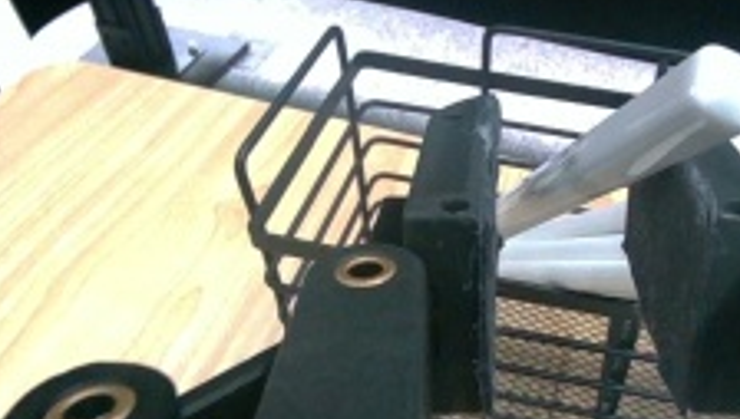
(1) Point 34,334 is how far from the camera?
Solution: about 33.8 centimeters
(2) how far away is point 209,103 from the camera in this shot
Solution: about 43.9 centimeters
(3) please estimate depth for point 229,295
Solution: about 34.1 centimeters
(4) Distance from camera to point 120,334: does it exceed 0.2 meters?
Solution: yes
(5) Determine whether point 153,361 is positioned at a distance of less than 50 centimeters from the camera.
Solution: yes
